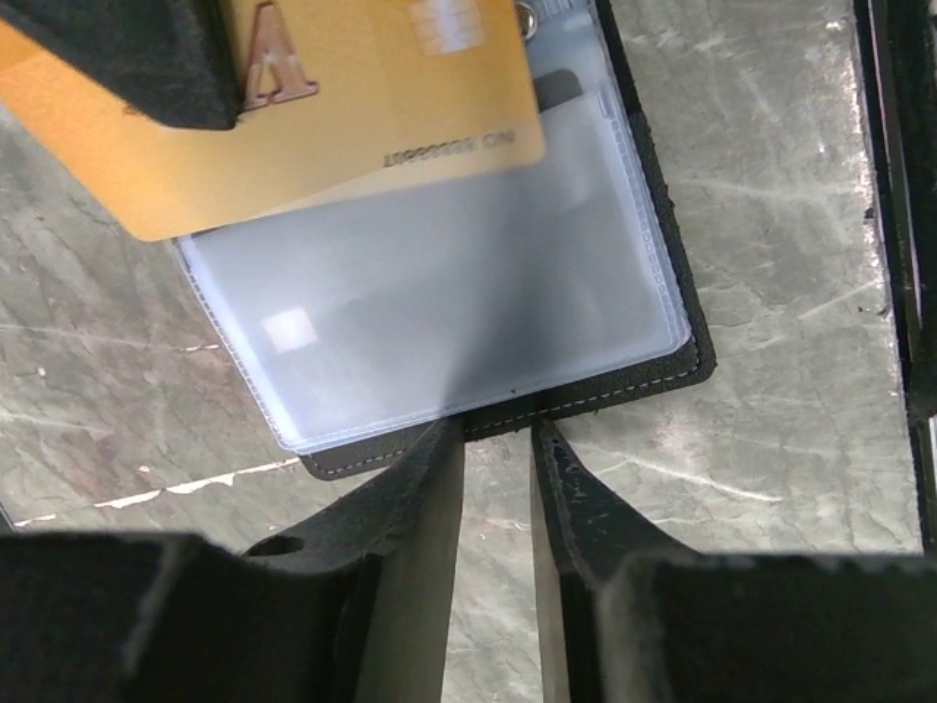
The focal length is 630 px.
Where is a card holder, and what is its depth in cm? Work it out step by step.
Pixel: (485, 299)
Opposite edges: (208, 312), (661, 178)
Apparent size = √((661 − 208)² + (312 − 178)²) = 472 px
True size ≈ 10.0 cm
Distance from the camera = focal length × true size ÷ apparent size = 630 × 10.0 ÷ 472 = 13.3 cm
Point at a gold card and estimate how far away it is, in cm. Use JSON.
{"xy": [390, 87], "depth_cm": 10.7}
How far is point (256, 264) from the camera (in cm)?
13.1
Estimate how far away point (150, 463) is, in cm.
17.6
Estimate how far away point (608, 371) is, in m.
0.137
